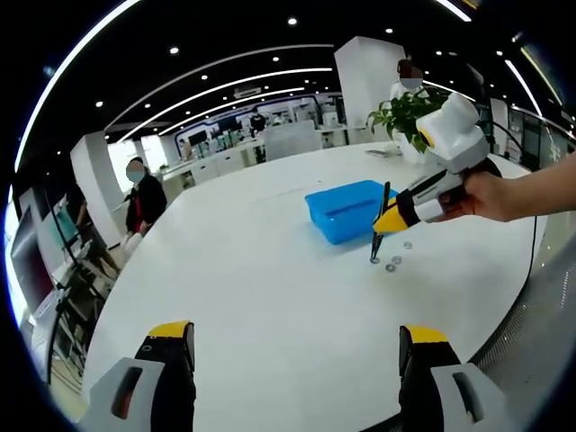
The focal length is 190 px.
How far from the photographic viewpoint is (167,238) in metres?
0.496

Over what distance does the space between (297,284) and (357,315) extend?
99mm

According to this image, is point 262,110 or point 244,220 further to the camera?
point 262,110

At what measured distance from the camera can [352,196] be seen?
0.414 meters

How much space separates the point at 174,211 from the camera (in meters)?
0.702

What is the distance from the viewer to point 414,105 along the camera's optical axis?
476mm

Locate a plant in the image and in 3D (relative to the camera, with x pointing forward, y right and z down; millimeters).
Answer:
(401, 112), at (545, 399, -461)

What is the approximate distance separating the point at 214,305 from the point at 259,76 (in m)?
4.799

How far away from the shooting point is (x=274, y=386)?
0.152 metres

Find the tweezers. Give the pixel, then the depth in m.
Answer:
(377,244), 0.254 m

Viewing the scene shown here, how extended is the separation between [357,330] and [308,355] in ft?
0.207

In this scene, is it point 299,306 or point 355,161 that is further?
point 355,161

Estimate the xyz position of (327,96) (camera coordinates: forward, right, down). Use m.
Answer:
(4.416, 0.838, -3.910)

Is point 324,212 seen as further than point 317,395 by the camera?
Yes

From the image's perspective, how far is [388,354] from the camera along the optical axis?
15.7cm

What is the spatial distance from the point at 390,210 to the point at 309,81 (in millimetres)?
5764

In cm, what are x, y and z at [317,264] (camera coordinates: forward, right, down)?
(29.7, 3.0, 5.0)

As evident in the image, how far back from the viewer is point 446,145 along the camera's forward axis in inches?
5.09

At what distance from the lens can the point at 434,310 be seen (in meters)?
0.179
